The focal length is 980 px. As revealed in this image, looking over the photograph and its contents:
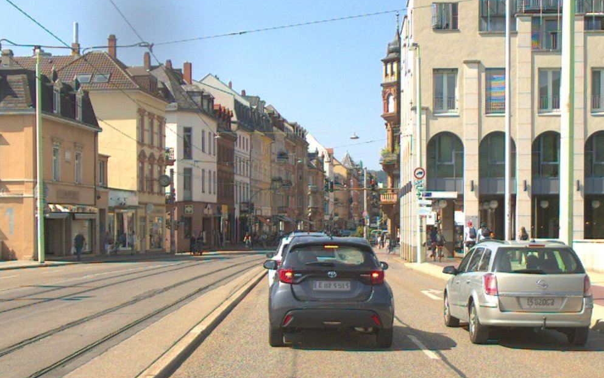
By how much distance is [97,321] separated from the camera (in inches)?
662

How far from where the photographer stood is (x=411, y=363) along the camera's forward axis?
11709mm

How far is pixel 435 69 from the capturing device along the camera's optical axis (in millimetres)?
54043

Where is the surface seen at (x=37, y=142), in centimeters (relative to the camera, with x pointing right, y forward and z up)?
(-1394, 5236, 233)

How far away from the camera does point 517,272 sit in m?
13.3

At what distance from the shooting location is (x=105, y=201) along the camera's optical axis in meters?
68.4

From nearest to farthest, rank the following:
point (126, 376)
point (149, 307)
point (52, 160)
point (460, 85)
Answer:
point (126, 376) → point (149, 307) → point (460, 85) → point (52, 160)

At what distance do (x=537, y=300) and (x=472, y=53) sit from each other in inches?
1656

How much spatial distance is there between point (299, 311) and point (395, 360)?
159 centimetres

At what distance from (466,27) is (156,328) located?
41.8 metres

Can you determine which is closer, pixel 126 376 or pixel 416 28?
pixel 126 376

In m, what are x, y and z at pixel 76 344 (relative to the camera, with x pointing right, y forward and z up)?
(-3.02, 13.15, -1.98)

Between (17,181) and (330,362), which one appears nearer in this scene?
(330,362)

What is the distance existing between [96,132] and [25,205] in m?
11.7

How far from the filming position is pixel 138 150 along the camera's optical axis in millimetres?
76237

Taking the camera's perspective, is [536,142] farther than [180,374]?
Yes

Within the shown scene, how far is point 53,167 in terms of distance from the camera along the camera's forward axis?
5942 centimetres

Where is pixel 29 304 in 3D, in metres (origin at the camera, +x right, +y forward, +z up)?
(-5.85, 21.20, -2.38)

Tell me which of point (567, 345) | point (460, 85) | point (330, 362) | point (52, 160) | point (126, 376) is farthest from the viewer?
point (52, 160)

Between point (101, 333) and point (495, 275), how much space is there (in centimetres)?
581

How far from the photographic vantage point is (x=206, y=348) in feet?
43.4

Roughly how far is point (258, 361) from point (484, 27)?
1840 inches

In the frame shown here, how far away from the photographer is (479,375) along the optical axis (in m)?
10.8
